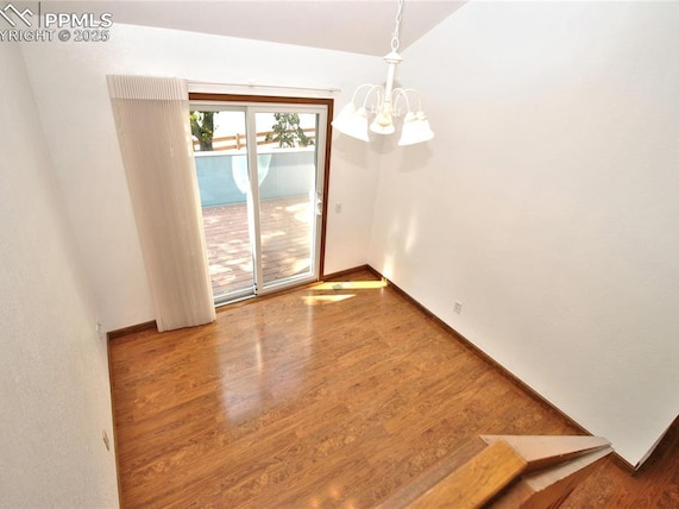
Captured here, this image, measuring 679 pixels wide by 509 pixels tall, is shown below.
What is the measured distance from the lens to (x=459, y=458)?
63 cm

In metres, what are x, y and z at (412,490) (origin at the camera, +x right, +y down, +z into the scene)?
(0.14, 0.46, 0.60)

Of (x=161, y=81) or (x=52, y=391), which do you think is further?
(x=161, y=81)

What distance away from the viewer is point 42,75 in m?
1.95

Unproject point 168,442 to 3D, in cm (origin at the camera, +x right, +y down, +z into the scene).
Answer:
(-113, 124, 208)

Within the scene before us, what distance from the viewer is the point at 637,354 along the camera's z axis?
1918 mm

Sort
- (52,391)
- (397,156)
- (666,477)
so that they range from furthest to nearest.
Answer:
(397,156) → (666,477) → (52,391)

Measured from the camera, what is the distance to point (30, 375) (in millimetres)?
937

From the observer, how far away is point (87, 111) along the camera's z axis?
213 centimetres

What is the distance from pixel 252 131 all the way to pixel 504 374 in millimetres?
3091

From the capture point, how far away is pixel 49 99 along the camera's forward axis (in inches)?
79.0

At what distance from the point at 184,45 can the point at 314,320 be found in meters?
2.54

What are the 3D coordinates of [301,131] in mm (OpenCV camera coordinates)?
(-377, -1229, 3131)

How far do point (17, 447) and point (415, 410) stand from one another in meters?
2.24

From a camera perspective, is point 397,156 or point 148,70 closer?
point 148,70

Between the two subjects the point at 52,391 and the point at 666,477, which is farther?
the point at 666,477

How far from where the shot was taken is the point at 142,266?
9.01 feet

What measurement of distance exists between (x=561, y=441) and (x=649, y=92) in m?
1.95

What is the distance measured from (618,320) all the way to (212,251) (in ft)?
13.6

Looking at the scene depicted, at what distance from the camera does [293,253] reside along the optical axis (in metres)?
3.98

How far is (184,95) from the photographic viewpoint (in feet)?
7.51

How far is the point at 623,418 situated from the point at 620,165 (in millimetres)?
1633

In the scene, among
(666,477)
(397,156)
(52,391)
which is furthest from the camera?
(397,156)
